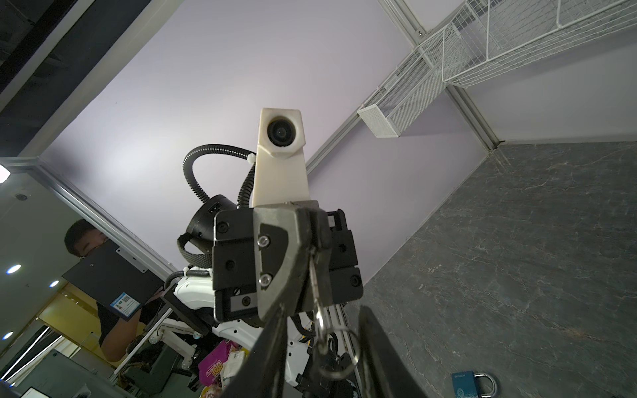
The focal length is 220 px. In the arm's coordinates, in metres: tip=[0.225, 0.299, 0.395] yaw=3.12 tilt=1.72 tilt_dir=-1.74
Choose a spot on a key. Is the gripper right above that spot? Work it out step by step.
Key: at (315, 275)
Spot straight below the gripper: (319, 318)
Offset right in the image ≈ 0.009 m
Offset up in the image ≈ 0.006 m
Image right, in the arm's axes = (cos(yaw), sin(yaw)) = (cos(3.12), sin(3.12)) = (-1.000, 0.022)
Image up, in the arm's axes = (-sin(yaw), cos(yaw)) = (-0.022, -1.000)
Move = offset right × image right + offset up × image up = 0.009 × (-1.000, 0.022) + 0.006 × (-0.022, -1.000) = (-0.009, -0.006) m
Goal = tip + move = (0.225, 0.299) + (-0.009, -0.006) = (0.216, 0.293) m
Length of the move = √((-0.009)² + (-0.006)²) = 0.011 m
Lined up (within 0.02 m)? 0.011 < 0.02, so yes
